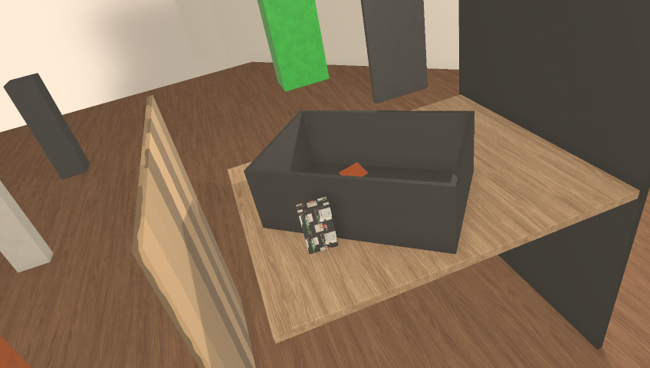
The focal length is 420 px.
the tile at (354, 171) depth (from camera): 4.6 ft
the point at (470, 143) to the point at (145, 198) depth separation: 1.1 ft
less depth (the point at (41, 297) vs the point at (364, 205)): the point at (364, 205)
